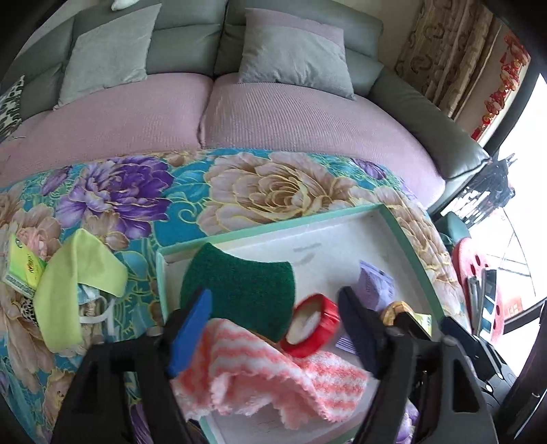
(1) Check whether the distance from the camera to pixel (181,327) is below 5 cm. Write 1 for yes and 0 for no.
Solution: 0
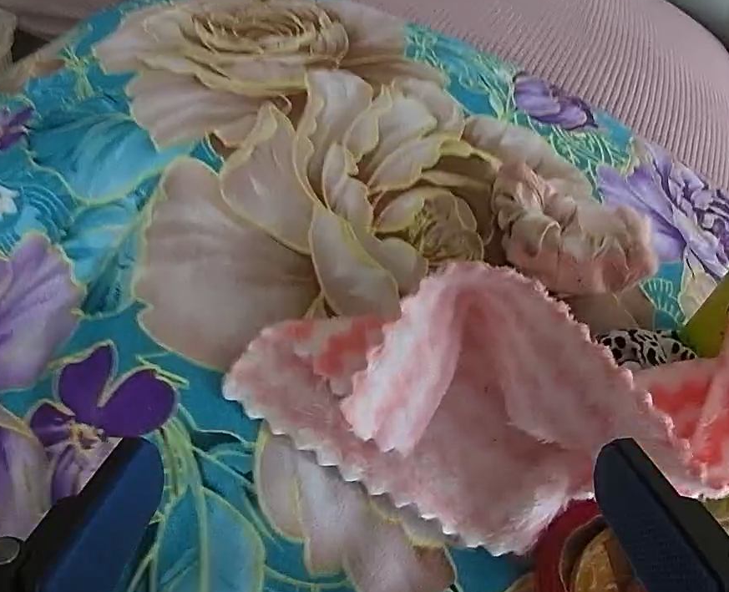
(2) Check whether the distance from the camera to pixel (606,433) is below 8 cm. Write 1 for yes and 0 for no.
Solution: 0
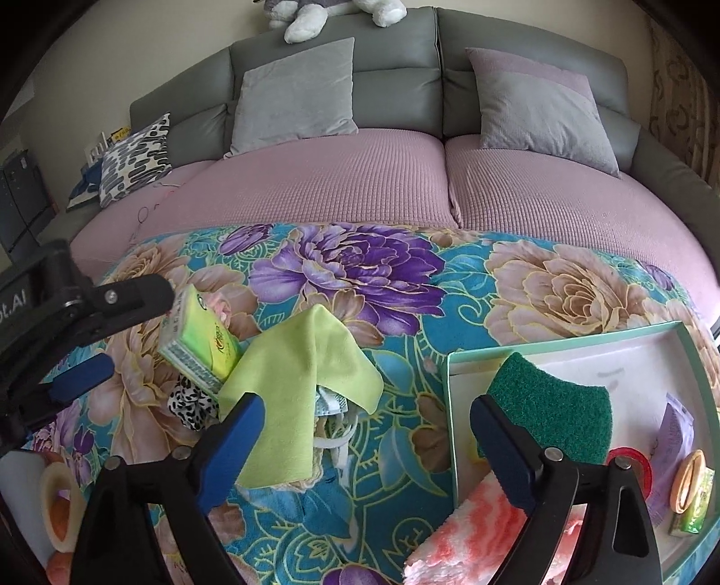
(3) Check whether the distance from the camera to pixel (269,214) is below 30 cm. Write 1 for yes and 0 for no.
Solution: 0
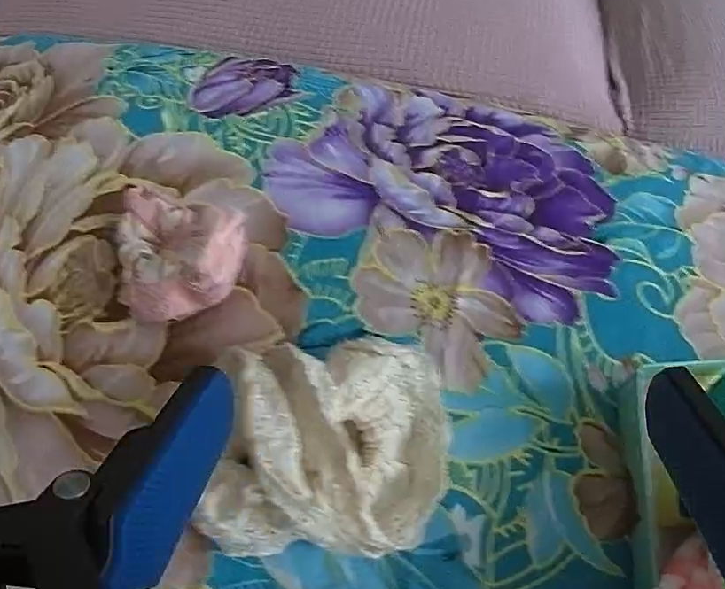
(4) Check whether the distance from the camera to pixel (4,491) is below 8.6 cm. Write 1 for yes and 0 for no.
Solution: 0
